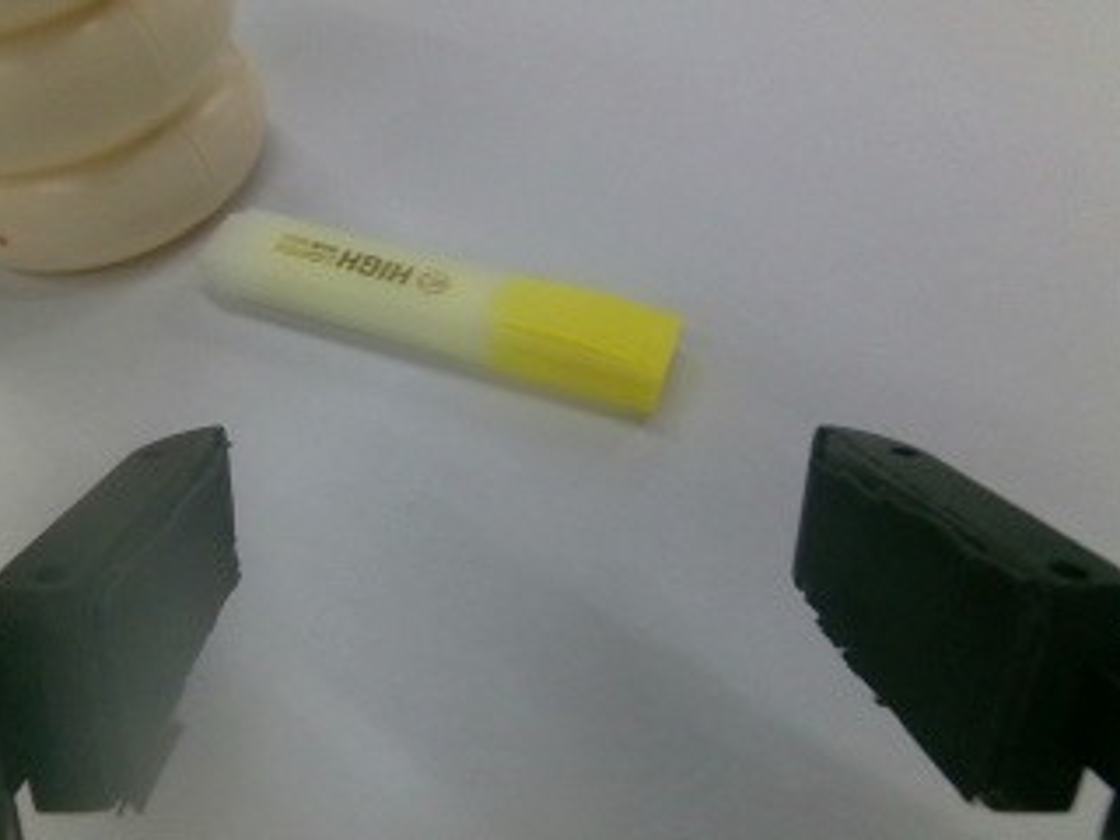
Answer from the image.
[request] How wide is the yellow highlighter where the fingers would close on it? Tell me briefly.
[reply] I'd put it at 0.022 m.
[request] How far away from the viewer does the yellow highlighter sit? Tell me briefly.
[reply] About 0.166 m from the camera.
[request] Distance of the pen holder from the lens? Tell me briefly.
[reply] Roughly 0.170 m from the viewpoint.
